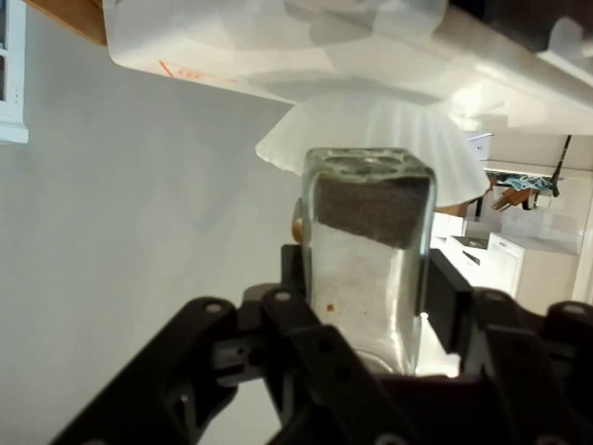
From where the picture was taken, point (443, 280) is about 14.4 centimeters away.
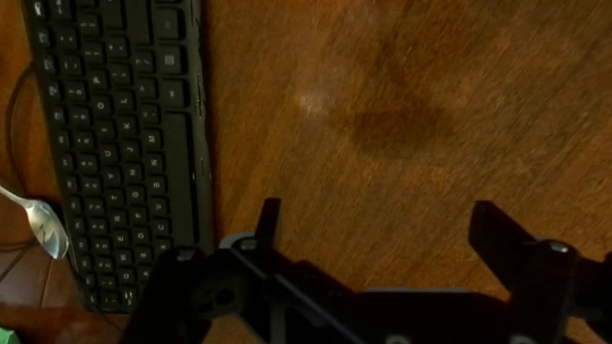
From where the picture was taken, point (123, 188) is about 29.1 centimeters away.
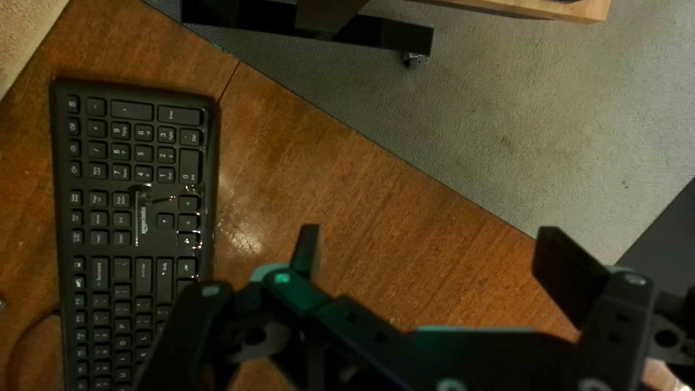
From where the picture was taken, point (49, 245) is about 38.9 centimeters away.
